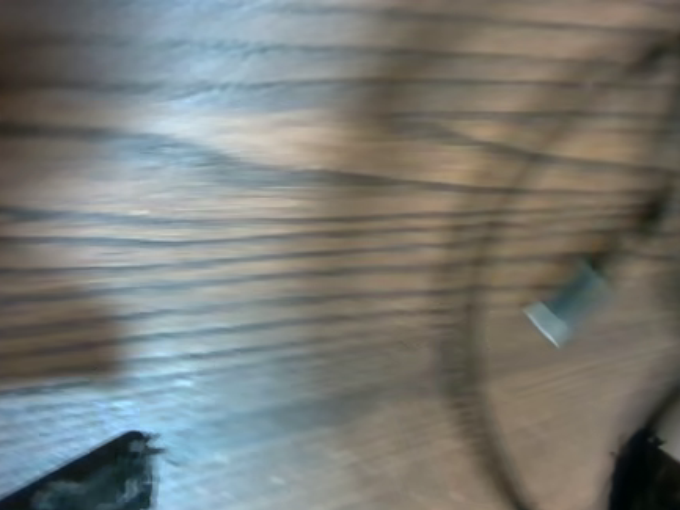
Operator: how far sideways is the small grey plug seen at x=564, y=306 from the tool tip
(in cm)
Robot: Right: 6.1 centimeters
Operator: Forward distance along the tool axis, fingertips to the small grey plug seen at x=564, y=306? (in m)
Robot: 0.087 meters
